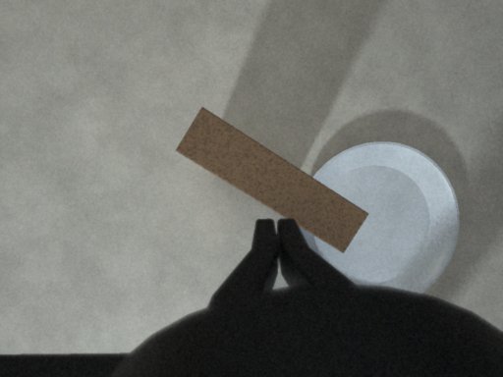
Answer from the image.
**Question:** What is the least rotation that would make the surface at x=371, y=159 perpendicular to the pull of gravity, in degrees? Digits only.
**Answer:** 25

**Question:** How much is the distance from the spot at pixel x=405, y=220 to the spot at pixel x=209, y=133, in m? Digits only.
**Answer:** 0.336

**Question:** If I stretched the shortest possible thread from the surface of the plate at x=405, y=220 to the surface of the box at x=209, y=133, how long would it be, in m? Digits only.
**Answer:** 0.012

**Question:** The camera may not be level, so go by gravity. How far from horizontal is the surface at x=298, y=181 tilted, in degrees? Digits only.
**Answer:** 0

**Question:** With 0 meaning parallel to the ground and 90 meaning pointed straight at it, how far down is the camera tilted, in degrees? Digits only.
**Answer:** 83

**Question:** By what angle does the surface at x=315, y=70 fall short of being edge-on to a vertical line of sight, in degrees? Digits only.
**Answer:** 90

